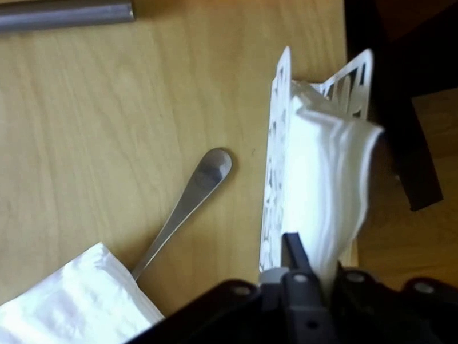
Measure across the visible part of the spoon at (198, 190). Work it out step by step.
Physical size ~ 10.8 cm
Edge pixels: (154, 256), (225, 151)
Size in the image = sqrt((225 - 154)**2 + (256 - 151)**2) = 127 px
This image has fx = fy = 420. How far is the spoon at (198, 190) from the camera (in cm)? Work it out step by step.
Depth = focal length * physical size / size in the image = 420 * 10.8 / 127 = 35.7 cm
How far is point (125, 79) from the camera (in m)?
0.333
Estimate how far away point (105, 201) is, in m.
0.352
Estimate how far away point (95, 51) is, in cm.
33.0
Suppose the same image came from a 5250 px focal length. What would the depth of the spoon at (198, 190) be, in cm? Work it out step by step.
Depth = focal length * physical size / size in the image = 5250 * 10.8 / 127 = 446.5 cm
